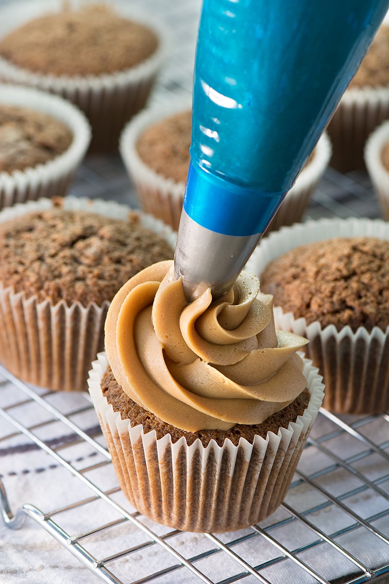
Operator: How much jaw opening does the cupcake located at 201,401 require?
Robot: about 7.7 centimetres
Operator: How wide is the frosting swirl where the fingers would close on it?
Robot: about 5.8 centimetres
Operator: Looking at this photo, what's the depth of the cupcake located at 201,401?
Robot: about 29.9 centimetres
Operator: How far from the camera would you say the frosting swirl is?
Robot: about 29.6 centimetres
